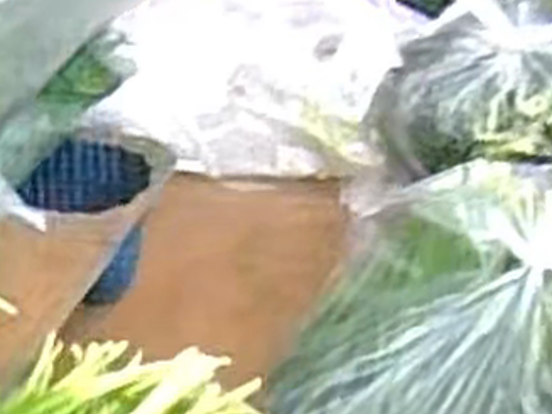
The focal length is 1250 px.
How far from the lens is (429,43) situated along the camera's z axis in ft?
4.999

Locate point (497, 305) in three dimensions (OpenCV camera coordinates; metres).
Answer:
(0.186, 0.083, 1.064)

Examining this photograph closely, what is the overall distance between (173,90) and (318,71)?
185 millimetres

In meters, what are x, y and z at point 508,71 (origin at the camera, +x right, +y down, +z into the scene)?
(0.255, -0.148, 1.385)

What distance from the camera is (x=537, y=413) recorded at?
1.019 metres

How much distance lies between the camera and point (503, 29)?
147.7 cm

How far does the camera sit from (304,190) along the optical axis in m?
1.420

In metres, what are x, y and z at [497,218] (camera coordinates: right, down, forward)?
(0.198, 0.011, 1.130)

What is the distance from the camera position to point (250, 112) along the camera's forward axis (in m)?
1.509

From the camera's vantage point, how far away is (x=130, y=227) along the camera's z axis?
46.97 inches

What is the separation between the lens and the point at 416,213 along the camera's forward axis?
1117 mm

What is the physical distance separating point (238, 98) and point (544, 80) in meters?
0.372

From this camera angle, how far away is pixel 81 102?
1.324 metres

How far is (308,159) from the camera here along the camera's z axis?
1.467 metres

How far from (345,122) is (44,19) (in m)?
0.434

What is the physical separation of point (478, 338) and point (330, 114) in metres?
0.488

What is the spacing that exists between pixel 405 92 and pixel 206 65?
0.251 metres
